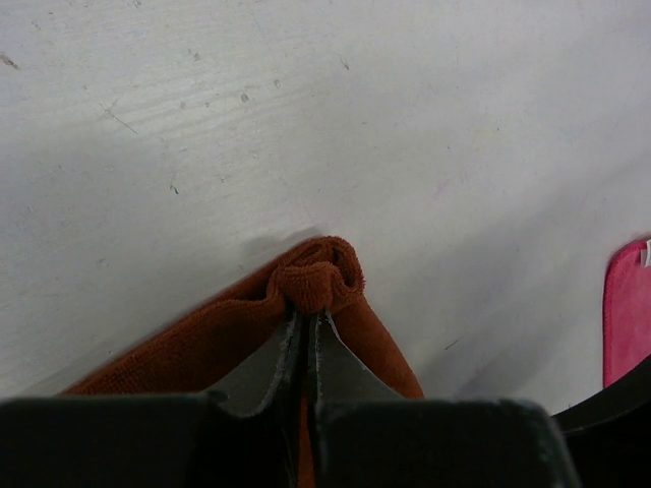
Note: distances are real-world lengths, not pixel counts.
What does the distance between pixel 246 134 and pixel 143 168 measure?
3.7cm

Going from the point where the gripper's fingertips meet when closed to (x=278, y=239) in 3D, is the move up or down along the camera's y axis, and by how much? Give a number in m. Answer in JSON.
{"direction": "up", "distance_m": 0.027}

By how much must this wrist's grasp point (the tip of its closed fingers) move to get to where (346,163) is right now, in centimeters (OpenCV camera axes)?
(1.4, -5.9, 1.5)

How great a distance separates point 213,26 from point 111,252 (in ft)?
0.267

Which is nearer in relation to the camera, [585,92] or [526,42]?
[526,42]

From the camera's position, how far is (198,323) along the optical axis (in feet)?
0.461

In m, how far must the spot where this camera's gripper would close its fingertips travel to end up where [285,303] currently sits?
0.010

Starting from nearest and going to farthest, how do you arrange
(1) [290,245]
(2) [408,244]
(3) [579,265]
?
(1) [290,245] → (2) [408,244] → (3) [579,265]

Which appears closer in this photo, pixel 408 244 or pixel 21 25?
pixel 21 25

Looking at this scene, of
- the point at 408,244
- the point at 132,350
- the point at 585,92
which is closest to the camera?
the point at 132,350

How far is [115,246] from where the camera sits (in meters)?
0.127

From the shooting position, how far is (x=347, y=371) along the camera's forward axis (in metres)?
0.087

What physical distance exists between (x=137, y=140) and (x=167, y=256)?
1.53 inches

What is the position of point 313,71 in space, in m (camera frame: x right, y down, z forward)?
(-0.007, -0.067, 0.150)

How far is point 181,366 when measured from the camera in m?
0.141

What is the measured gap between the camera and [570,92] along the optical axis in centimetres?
22.5

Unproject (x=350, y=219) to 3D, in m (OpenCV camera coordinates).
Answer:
(0.008, -0.012, 0.168)

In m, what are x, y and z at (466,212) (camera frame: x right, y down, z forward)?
(0.068, -0.017, 0.201)

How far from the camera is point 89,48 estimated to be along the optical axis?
4.54 inches

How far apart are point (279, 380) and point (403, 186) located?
0.120 metres

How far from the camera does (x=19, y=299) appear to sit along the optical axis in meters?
0.117

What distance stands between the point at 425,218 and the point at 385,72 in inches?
2.65

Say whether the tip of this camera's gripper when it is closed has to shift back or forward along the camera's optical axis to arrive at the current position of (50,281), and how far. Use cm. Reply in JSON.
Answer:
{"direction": "back", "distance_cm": 2.8}

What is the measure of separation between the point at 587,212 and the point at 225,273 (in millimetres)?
234

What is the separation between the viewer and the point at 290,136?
0.492ft

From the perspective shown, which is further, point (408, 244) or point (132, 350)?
point (408, 244)

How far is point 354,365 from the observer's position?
0.090 m
